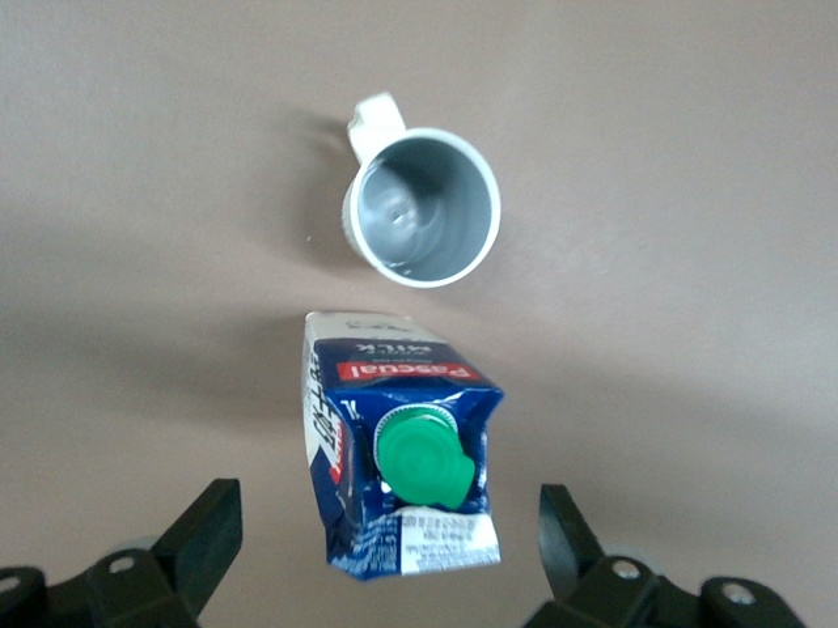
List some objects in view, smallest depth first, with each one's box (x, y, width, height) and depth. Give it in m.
- blue milk carton: [302, 313, 201, 268], 0.179 m
- white mug: [343, 93, 157, 195], 0.364 m

